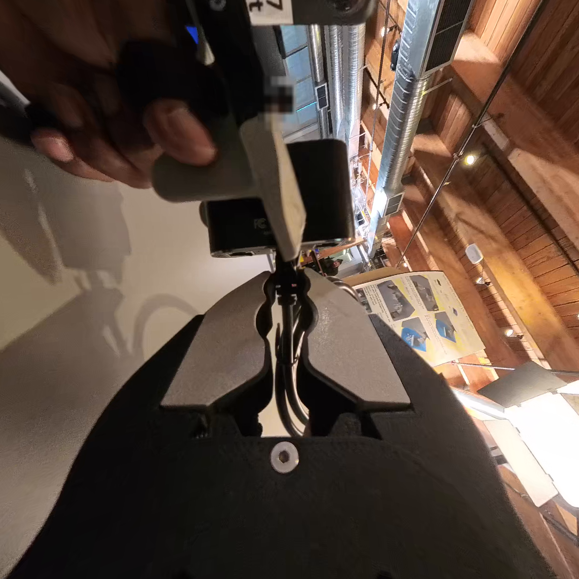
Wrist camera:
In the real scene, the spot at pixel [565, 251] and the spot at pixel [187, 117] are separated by 3.81 metres, point to point.
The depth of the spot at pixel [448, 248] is 4.51 metres.
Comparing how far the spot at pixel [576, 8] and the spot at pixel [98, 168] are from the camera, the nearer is the spot at pixel [98, 168].
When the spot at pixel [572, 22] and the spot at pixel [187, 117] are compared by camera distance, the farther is the spot at pixel [572, 22].
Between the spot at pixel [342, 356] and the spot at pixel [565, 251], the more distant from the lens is the spot at pixel [565, 251].
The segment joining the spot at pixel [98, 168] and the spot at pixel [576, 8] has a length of 3.47 metres.
